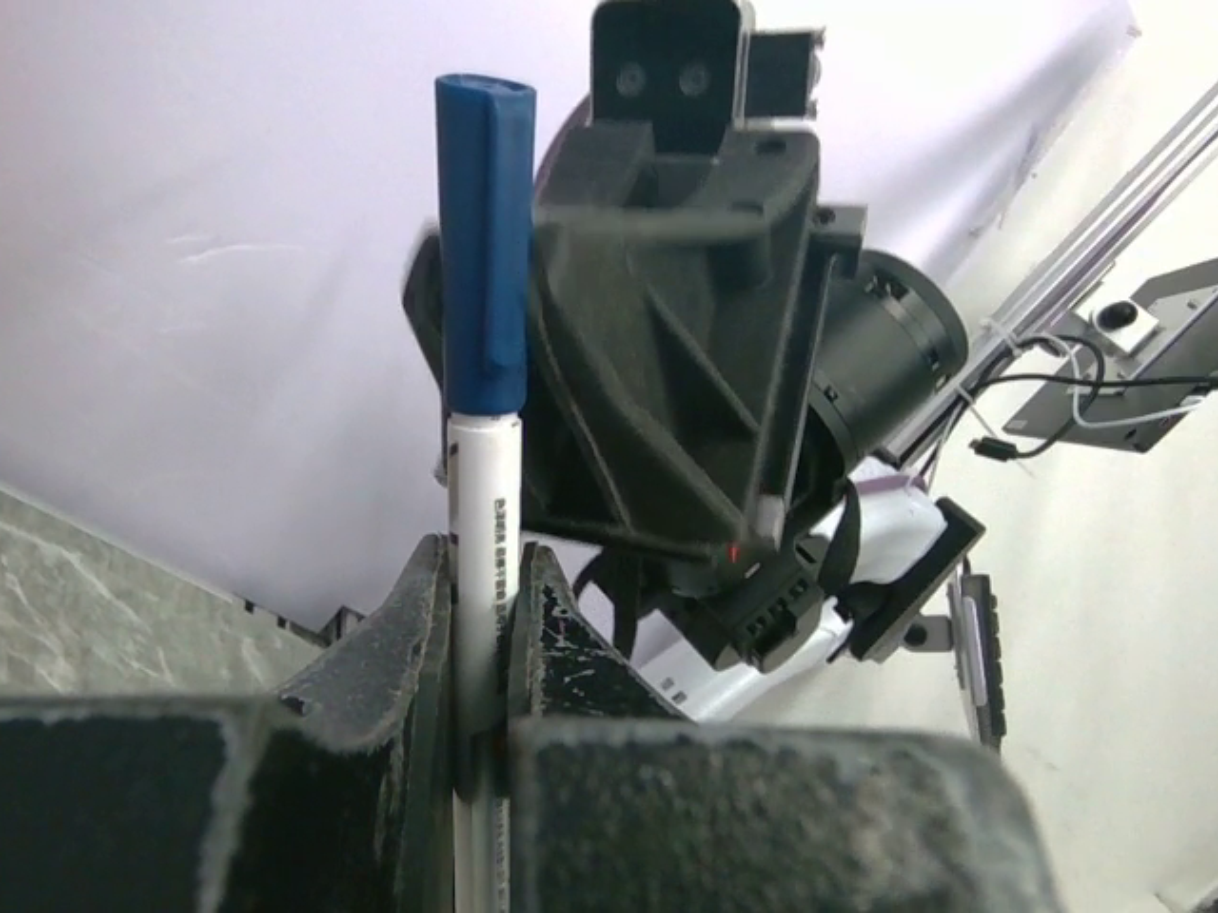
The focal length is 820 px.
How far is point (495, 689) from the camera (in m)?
0.11
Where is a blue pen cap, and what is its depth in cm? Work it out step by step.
Pixel: (482, 105)
Edges: (486, 77), (486, 415)
Span in the image = 415 - 77 = 338 px
Physical span ~ 4.0 cm
Depth = focal length * physical span / span in the image = 820 * 4.0 / 338 = 9.7 cm
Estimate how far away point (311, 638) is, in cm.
67.2
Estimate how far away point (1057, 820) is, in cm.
156.2
